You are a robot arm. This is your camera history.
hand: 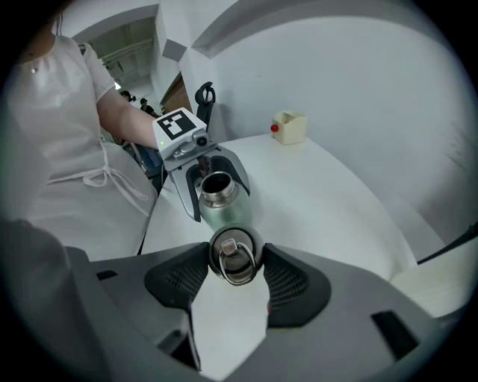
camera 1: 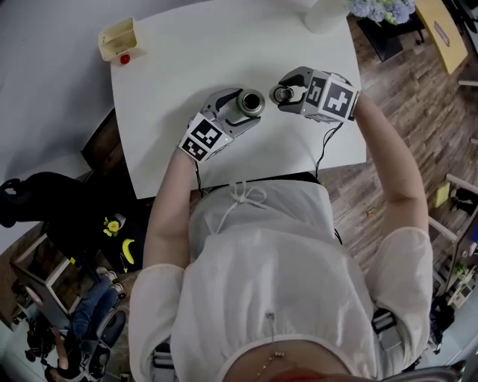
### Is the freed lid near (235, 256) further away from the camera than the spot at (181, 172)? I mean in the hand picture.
No.

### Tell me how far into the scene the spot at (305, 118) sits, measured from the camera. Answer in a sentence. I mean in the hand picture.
I'd say 34.4cm.

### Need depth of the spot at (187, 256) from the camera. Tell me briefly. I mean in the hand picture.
6.3cm or so.

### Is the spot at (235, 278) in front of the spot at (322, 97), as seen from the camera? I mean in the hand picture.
Yes.

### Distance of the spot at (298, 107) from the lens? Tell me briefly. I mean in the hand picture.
Close to 50.3cm.

